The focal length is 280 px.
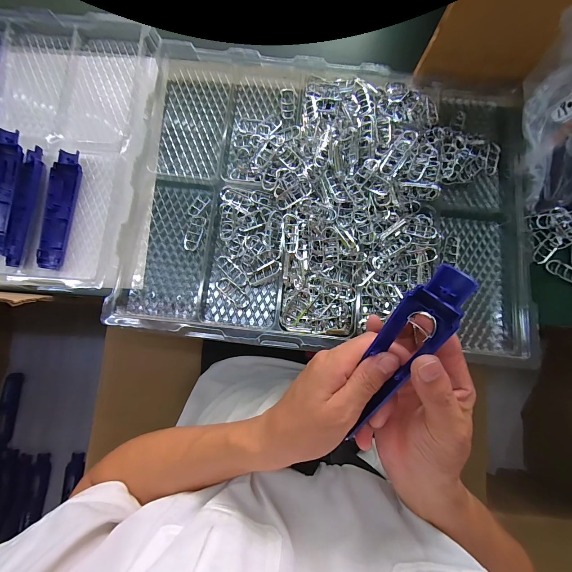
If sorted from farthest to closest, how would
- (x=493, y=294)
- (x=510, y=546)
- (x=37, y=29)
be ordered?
(x=37, y=29)
(x=493, y=294)
(x=510, y=546)

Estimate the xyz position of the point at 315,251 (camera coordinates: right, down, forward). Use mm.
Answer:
(40, -48, 384)

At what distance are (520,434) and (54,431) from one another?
4.879ft

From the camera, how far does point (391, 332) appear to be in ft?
0.734

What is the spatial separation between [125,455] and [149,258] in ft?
0.790

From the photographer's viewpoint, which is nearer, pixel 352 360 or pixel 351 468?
pixel 352 360

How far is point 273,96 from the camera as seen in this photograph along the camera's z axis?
0.447 m

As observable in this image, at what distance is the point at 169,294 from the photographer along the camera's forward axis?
0.386 m

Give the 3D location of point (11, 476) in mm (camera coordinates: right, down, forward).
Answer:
(-621, 431, 632)

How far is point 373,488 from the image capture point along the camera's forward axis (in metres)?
0.282

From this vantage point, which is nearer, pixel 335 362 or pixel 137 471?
pixel 335 362

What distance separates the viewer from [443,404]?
194mm

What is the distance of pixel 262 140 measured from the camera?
0.412 m

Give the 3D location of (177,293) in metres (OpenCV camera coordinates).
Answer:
(-0.150, 0.011, 0.386)

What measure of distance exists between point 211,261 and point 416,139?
1.104 ft

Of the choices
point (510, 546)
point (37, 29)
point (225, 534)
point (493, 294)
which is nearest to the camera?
point (225, 534)

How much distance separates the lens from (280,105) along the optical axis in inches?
17.50

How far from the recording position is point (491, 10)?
337 millimetres

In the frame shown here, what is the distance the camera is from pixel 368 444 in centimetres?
24.2

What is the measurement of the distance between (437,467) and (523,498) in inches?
46.40

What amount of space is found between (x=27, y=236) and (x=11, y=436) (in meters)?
0.580

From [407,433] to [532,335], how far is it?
0.254 m
